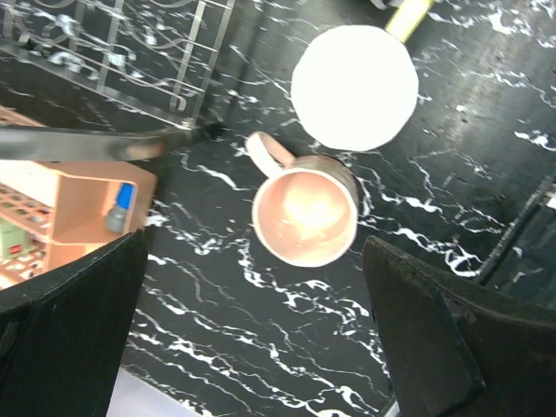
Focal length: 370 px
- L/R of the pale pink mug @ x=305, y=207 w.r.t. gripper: Right
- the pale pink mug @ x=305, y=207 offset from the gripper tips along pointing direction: 16 centimetres
